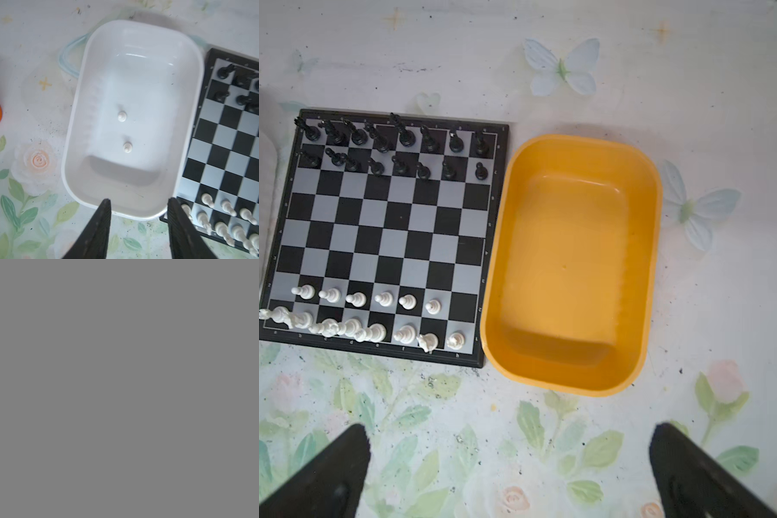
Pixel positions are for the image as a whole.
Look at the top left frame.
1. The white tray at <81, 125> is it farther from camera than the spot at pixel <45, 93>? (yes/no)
no
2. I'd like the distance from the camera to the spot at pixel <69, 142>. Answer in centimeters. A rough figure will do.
roughly 21 centimeters
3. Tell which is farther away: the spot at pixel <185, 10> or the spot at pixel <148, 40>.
the spot at pixel <185, 10>
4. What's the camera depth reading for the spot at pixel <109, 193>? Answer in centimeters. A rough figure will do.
roughly 24 centimeters
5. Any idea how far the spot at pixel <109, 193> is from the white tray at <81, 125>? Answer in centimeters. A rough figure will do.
roughly 11 centimeters
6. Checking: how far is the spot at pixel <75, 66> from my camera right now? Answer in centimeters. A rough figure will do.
roughly 27 centimeters
